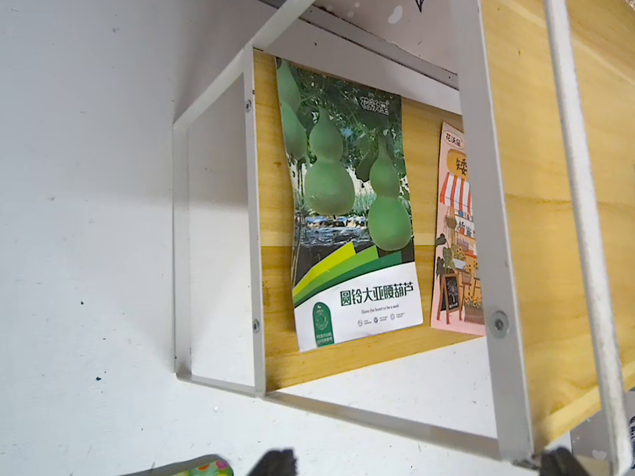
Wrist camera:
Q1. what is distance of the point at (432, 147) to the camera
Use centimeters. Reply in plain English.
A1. The point at (432, 147) sits 33.6 cm from the camera.

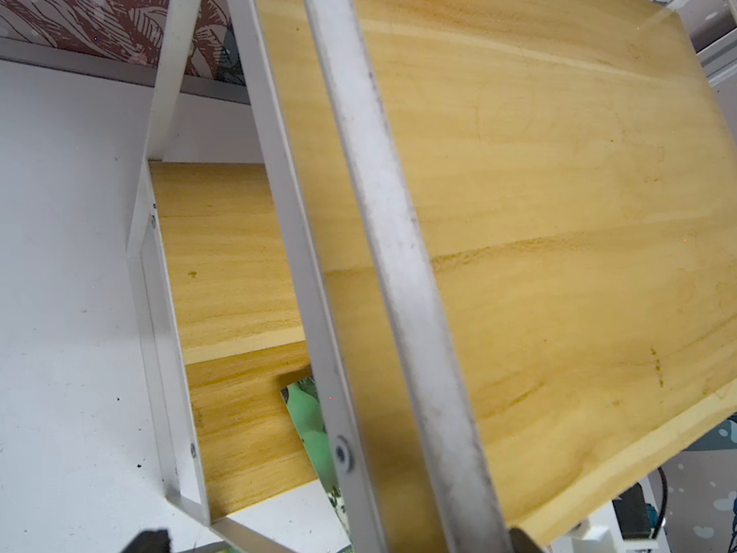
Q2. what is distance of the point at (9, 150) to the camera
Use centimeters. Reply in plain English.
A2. The point at (9, 150) sits 36.6 cm from the camera.

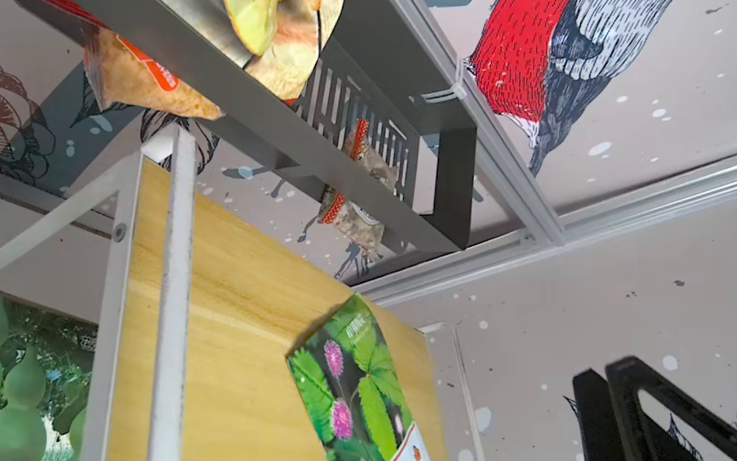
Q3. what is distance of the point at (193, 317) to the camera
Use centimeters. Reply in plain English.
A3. The point at (193, 317) sits 19.0 cm from the camera.

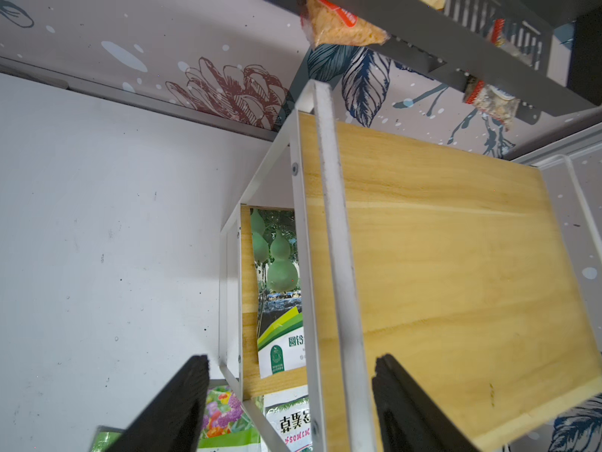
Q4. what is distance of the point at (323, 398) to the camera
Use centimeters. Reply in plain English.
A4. The point at (323, 398) sits 12.5 cm from the camera.

